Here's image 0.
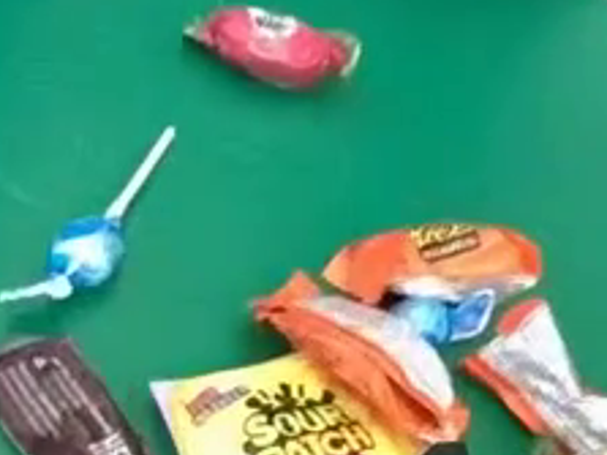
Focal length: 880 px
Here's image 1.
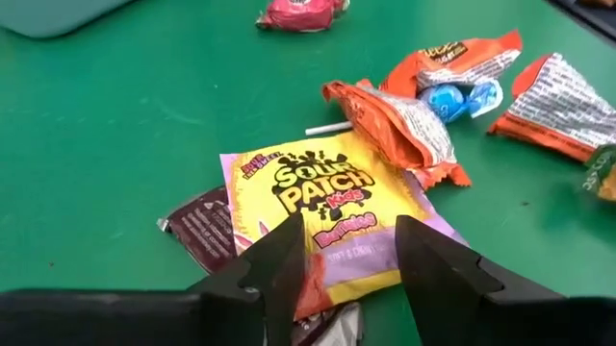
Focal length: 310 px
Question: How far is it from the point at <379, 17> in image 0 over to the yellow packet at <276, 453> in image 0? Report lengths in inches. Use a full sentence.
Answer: distance from the point at <379, 17> in image 0 to the yellow packet at <276, 453> in image 0 is roughly 9.2 inches

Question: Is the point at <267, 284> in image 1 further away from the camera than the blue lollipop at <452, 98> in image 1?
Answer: no

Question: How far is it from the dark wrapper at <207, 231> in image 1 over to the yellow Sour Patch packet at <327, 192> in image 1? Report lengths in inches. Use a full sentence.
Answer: In the real scene, the dark wrapper at <207, 231> in image 1 and the yellow Sour Patch packet at <327, 192> in image 1 are separated by 1.9 inches, point to point.

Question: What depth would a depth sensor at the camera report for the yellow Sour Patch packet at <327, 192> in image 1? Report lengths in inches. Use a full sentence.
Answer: Seen from the camera, the yellow Sour Patch packet at <327, 192> in image 1 lies at a depth of 4.8 inches.

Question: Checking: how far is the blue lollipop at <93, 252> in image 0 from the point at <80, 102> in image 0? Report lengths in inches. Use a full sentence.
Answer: The 3D distance between the blue lollipop at <93, 252> in image 0 and the point at <80, 102> in image 0 comes to 3.2 inches.

